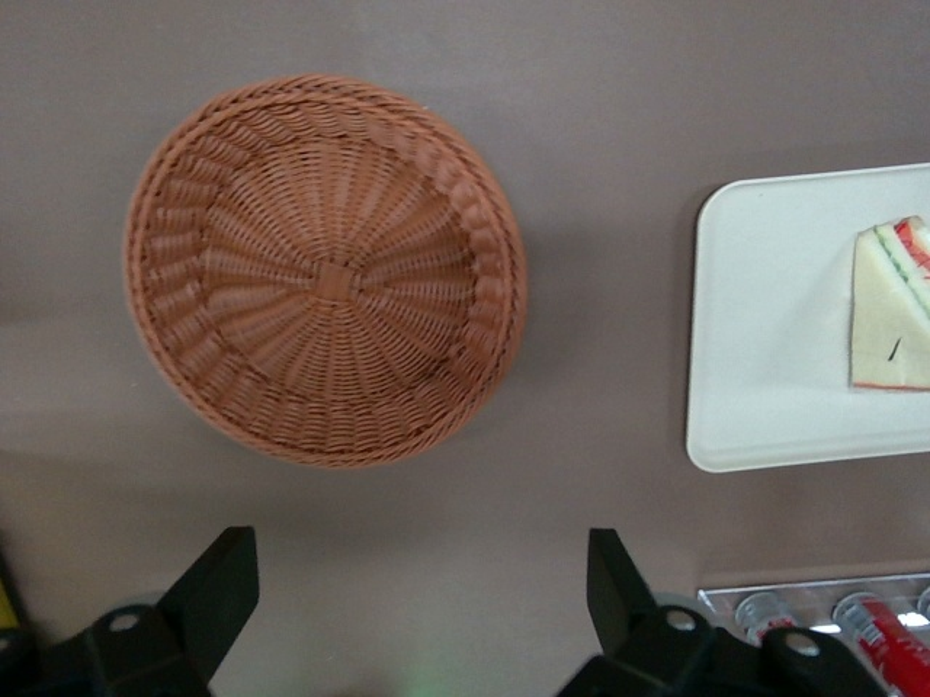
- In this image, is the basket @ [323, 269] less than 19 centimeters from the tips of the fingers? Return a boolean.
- False
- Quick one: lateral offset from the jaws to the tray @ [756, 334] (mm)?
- That's 267 millimeters to the right.
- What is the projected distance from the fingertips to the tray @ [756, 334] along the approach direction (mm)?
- Approximately 337 millimeters.
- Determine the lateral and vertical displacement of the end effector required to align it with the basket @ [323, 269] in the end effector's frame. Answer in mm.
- You'd move 102 millimeters to the left and 73 millimeters up.
